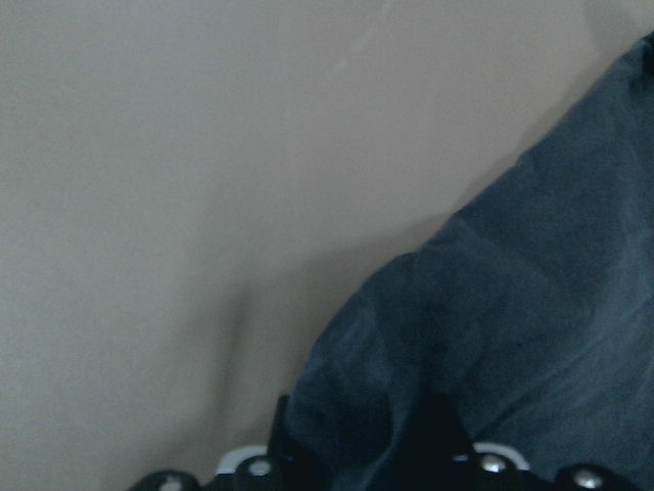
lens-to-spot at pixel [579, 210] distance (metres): 0.205
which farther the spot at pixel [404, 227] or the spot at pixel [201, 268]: spot at pixel [404, 227]
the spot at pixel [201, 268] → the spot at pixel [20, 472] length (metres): 0.075
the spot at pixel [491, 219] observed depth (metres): 0.196
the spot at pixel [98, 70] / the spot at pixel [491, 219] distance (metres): 0.153
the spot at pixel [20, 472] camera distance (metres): 0.132
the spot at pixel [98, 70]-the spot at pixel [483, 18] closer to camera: spot at pixel [98, 70]
